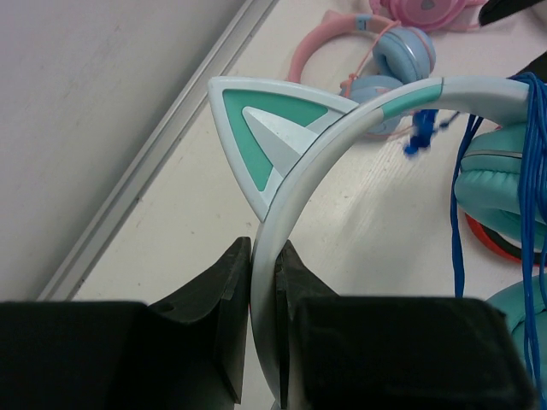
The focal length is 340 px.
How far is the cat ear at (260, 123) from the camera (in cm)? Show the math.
Real size ≈ 4.1 cm
Edge pixels: (209, 82), (301, 156)
Size in pixels = sqrt((301 - 209)^2 + (156 - 82)^2) = 118 px
Depth = focal length * real size / size in pixels = 340 * 4.1 / 118 = 11.8 cm
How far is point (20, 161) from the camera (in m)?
0.39
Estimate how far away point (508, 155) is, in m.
0.12
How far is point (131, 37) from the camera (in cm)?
42.7
